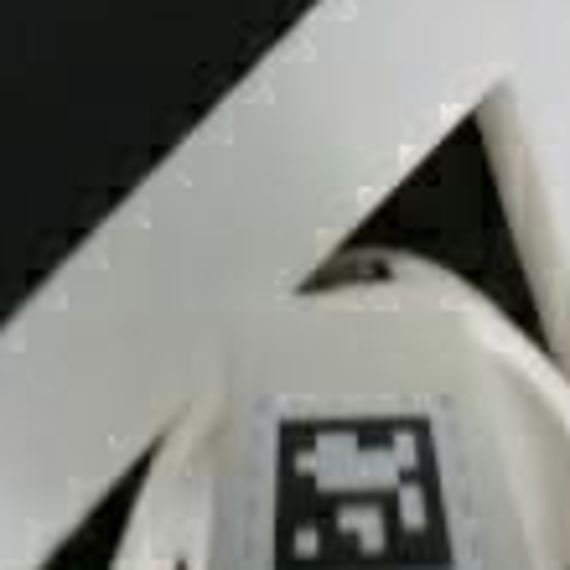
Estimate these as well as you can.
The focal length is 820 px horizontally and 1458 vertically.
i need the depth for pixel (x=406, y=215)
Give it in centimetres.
Roughly 15.8 centimetres.
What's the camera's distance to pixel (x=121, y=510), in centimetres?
Roughly 15.7 centimetres.
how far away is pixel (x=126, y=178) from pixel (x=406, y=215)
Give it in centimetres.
Roughly 5.4 centimetres.
